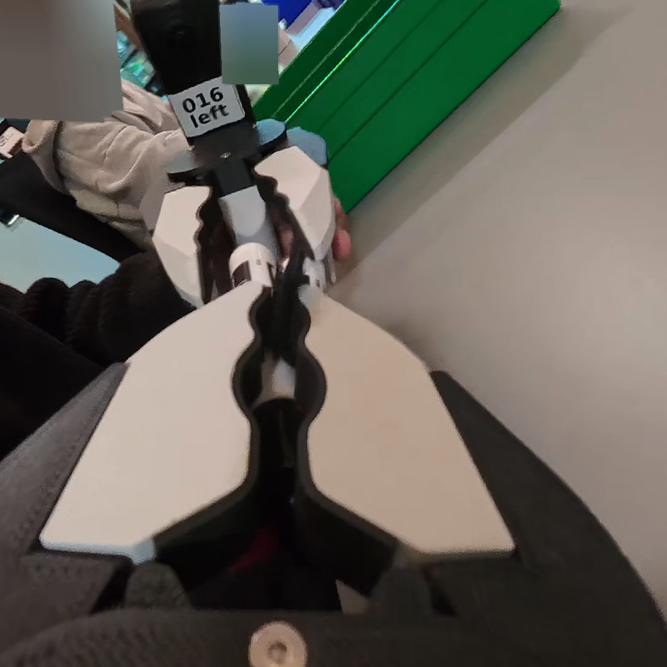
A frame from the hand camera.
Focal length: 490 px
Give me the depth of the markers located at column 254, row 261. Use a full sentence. From the lens, the markers located at column 254, row 261 are about 153 millimeters away.
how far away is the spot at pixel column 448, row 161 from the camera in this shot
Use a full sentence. From the look of it, the spot at pixel column 448, row 161 is 389 millimeters from the camera.
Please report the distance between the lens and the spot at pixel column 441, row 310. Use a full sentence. The distance from the camera to the spot at pixel column 441, row 310 is 294 millimeters.
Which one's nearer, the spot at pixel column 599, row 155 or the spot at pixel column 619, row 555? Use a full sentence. Of the two, the spot at pixel column 599, row 155 and the spot at pixel column 619, row 555, the one nearest the camera is the spot at pixel column 619, row 555.
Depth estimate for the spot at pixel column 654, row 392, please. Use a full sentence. The depth of the spot at pixel column 654, row 392 is 192 millimeters.
